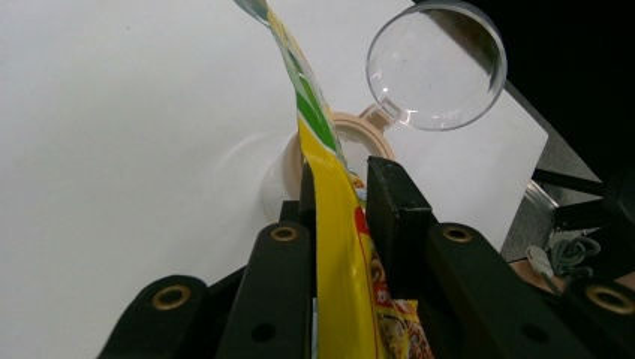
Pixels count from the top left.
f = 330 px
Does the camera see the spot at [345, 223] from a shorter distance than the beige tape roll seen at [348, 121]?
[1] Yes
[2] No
[1] Yes
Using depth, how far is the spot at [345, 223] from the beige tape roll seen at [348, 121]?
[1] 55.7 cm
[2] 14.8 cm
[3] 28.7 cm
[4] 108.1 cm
[2] 14.8 cm
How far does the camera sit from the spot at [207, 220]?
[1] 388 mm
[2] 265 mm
[2] 265 mm
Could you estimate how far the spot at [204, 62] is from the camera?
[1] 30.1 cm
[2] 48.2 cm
[1] 30.1 cm
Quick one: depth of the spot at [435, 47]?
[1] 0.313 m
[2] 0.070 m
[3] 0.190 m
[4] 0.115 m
[3] 0.190 m
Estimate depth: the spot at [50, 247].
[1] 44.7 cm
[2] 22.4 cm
[2] 22.4 cm
